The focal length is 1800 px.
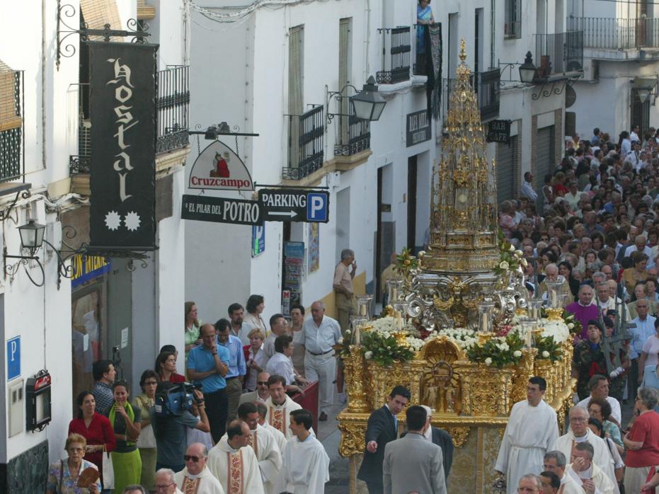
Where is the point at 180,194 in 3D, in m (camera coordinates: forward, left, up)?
(18.85, 1.55, 0.54)

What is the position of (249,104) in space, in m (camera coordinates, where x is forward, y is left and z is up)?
(20.97, 0.93, 1.66)

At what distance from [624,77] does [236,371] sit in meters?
30.3

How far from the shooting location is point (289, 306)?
23.1m

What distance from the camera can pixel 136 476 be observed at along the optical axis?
1532cm

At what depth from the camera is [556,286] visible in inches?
695

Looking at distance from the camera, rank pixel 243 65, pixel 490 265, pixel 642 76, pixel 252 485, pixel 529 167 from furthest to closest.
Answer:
pixel 642 76
pixel 529 167
pixel 243 65
pixel 490 265
pixel 252 485

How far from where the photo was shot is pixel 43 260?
15367 mm

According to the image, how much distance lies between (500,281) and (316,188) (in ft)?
13.0

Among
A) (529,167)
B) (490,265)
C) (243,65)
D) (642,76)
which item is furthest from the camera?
(642,76)

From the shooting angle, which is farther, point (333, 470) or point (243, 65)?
point (243, 65)

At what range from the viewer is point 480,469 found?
50.5 ft

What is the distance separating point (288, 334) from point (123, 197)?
13.3 feet

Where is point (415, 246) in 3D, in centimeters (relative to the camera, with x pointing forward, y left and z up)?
(3226, -154, 1)

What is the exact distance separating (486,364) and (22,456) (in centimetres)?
395

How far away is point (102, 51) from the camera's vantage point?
15320 mm

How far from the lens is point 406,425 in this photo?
13766 millimetres

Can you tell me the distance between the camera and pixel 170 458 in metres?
15.8

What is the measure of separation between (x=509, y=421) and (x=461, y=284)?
7.54ft

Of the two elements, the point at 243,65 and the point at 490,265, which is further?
the point at 243,65

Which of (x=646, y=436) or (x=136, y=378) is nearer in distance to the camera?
(x=646, y=436)

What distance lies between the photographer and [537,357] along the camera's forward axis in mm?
15631

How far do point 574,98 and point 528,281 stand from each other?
23.5 m
